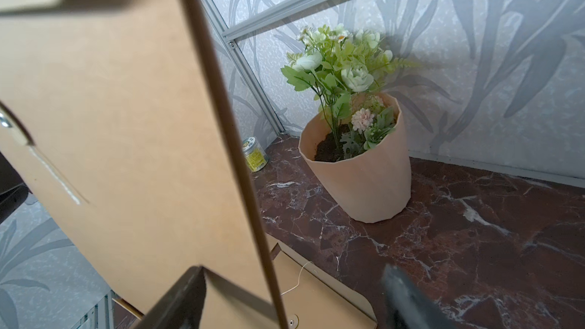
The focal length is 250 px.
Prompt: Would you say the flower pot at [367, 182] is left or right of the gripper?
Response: Right.

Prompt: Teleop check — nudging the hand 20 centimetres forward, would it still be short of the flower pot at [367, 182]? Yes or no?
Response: Yes.

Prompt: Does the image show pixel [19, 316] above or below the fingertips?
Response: Below.

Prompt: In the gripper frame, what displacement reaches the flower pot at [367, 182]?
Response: 12.6 centimetres to the right / 17.0 centimetres down / 28.2 centimetres forward.

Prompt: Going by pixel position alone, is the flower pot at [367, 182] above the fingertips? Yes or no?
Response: Yes.

